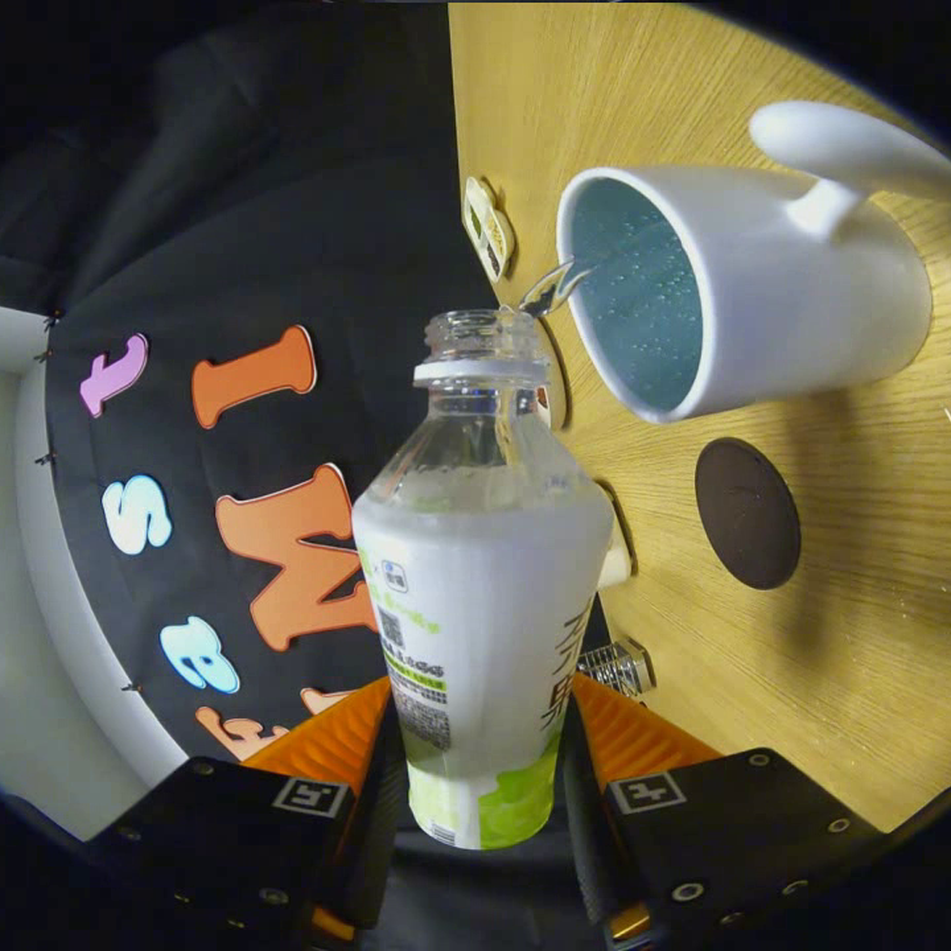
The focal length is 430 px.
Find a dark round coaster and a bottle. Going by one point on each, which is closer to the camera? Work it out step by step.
Dark round coaster: pixel (749, 517), depth ≈ 20.8 cm
Bottle: pixel (485, 510), depth ≈ 8.1 cm
Comparison: 8.1 < 20.8
Answer: bottle
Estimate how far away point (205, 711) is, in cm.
77.7
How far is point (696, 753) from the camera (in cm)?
7.8
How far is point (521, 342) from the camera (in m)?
0.093
